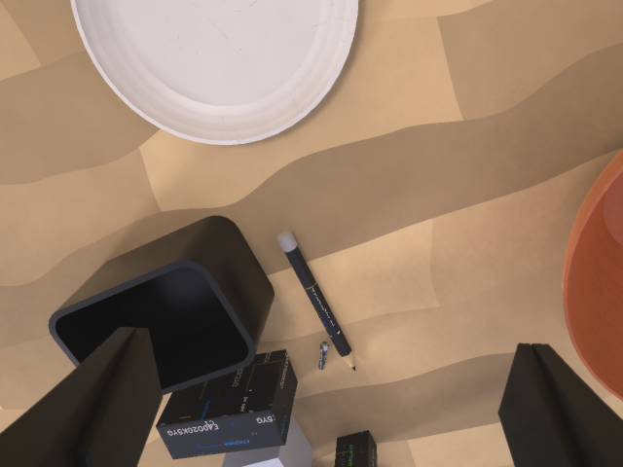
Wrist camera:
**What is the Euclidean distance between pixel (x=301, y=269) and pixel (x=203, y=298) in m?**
0.066

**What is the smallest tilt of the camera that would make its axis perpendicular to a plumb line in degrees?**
64

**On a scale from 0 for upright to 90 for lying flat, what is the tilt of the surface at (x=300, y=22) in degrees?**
90

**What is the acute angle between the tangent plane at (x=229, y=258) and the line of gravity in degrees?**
0

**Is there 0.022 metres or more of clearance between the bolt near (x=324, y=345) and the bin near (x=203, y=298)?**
Yes

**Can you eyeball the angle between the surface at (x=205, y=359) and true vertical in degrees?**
0

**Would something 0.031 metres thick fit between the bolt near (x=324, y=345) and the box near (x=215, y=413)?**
No

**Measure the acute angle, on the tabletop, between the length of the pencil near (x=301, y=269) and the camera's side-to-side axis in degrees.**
65

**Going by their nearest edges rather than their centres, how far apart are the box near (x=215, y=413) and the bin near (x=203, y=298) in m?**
0.019

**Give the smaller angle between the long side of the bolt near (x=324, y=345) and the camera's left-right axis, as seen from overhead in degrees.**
85

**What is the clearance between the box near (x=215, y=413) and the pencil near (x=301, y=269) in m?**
0.031

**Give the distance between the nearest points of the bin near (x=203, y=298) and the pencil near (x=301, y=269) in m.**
0.018

